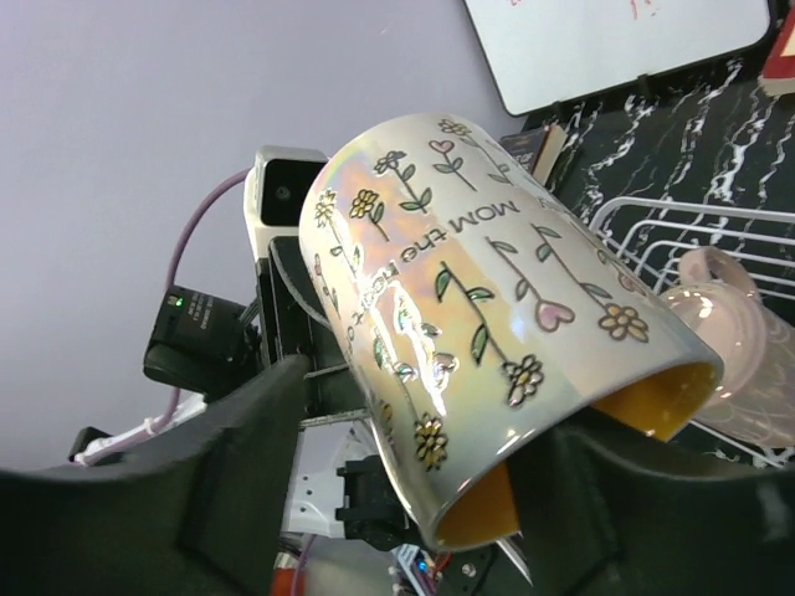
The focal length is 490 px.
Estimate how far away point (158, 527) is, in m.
0.064
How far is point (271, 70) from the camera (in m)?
0.690
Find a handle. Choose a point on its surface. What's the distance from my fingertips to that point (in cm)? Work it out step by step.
Where the fingertips would meet: pixel (396, 366), depth ≈ 14.9 cm
Handle: pixel (708, 261), depth ≈ 33.2 cm
Ahead = object depth - fingertip depth = 33.2 - 14.9 = 18.3 cm
Right of the fingertips ≈ 21.3 cm
Down from the fingertips ≈ -4.8 cm
Straight-line distance = √(ahead² + right² + down²) = √(18.3² + 21.3² + (-4.8)²) = 28.5 cm
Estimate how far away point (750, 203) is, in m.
0.450
